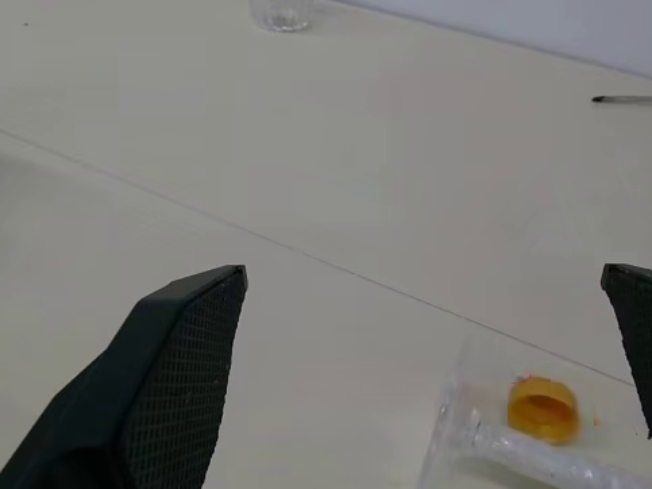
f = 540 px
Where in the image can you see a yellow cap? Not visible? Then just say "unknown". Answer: (x=540, y=404)
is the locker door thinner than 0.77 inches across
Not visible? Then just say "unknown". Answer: unknown
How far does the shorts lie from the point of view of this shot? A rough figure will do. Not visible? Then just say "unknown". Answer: unknown
